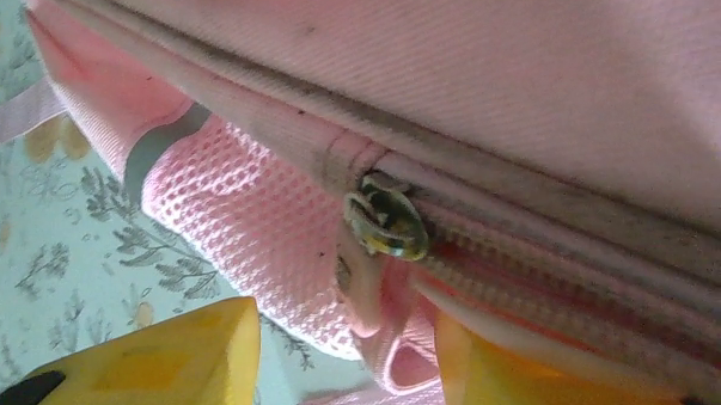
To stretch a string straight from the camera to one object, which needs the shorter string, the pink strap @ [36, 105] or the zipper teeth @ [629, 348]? the zipper teeth
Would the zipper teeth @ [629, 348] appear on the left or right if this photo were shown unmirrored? right
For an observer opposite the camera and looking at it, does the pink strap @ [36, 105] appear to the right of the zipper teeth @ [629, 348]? yes
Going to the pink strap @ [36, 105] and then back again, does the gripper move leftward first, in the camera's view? yes
